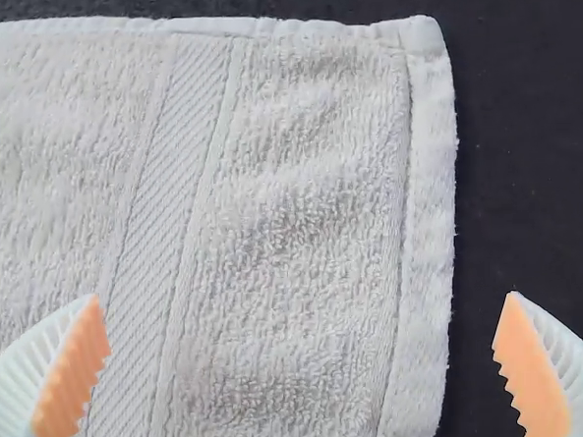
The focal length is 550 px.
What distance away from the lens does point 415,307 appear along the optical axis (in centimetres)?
13.5

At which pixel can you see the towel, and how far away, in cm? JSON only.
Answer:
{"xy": [288, 204], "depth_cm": 14.8}

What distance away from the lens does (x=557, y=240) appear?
0.144 metres

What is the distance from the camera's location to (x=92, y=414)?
12.8 centimetres

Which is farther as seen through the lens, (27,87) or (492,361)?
(27,87)

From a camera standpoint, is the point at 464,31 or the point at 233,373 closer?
the point at 233,373

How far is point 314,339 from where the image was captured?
0.438ft

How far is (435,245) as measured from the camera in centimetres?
14.2

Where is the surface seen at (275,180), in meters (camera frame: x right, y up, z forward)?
(-0.004, 0.011, 0.151)

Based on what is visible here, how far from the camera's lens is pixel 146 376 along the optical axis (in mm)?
132

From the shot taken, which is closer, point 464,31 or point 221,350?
point 221,350

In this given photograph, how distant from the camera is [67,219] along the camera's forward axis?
0.150 m

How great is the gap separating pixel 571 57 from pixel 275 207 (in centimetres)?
12.8

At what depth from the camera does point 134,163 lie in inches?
6.17

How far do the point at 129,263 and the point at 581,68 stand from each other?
172mm

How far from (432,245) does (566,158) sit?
2.37 inches

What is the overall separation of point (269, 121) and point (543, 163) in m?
0.087

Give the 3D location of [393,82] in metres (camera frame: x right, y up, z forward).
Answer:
(0.032, 0.043, 0.163)
